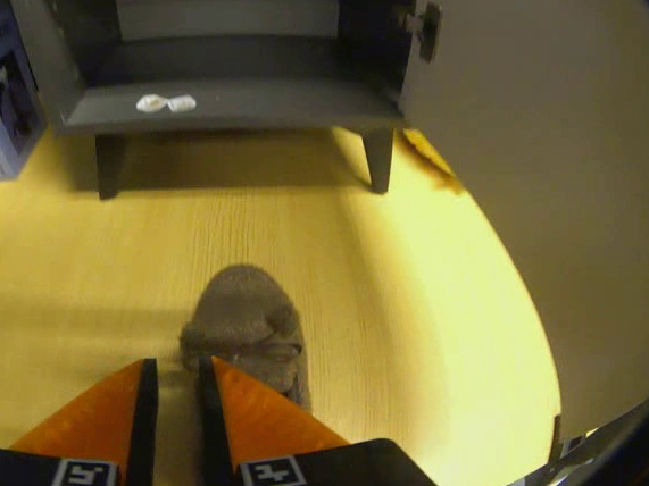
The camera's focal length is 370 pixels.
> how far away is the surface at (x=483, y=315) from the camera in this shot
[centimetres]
~34.8 cm
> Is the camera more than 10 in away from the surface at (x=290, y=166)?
yes
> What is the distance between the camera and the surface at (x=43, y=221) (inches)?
~12.5 in
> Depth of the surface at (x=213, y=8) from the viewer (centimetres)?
~43.2 cm
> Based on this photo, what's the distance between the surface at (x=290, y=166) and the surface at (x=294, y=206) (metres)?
~0.075 m
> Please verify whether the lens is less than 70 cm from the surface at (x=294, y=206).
yes
